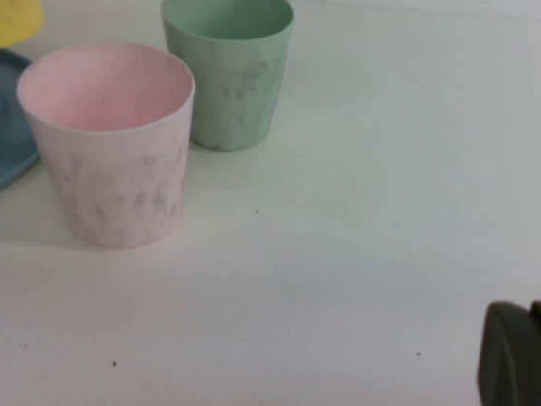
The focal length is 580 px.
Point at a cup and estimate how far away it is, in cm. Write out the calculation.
Position in the image: (109, 107)
Edge pixels: (90, 241), (110, 44)
Span in pixels = sqrt((110 - 90)^2 + (241 - 44)^2) = 198 px
True span ≈ 10.1 cm
Depth = focal length * true span / span in pixels = 580 * 10.1 / 198 = 29.6 cm
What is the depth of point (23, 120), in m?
0.375
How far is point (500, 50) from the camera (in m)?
0.530
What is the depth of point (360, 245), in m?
0.328
